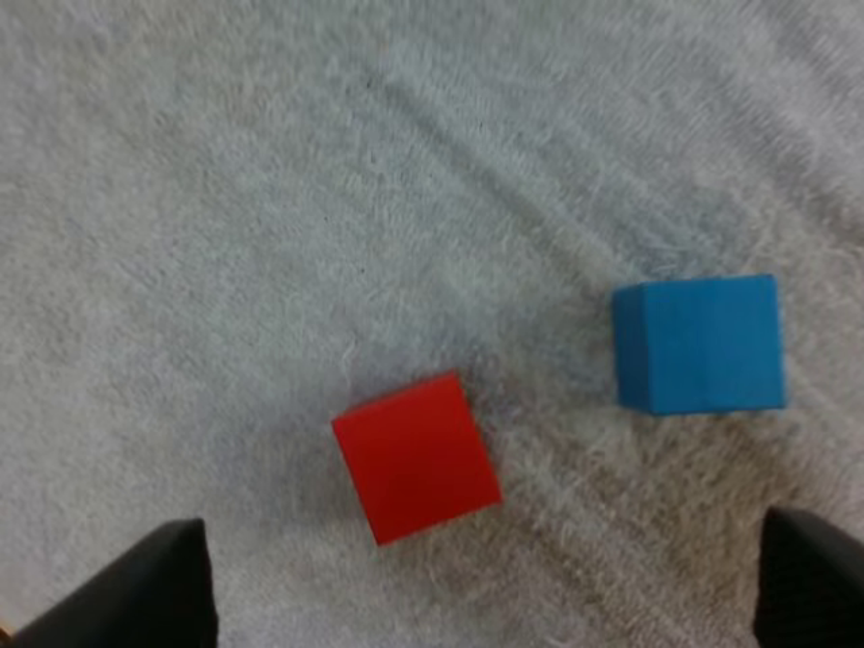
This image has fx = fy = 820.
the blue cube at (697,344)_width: 4.8 cm
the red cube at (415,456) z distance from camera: 23.2 cm
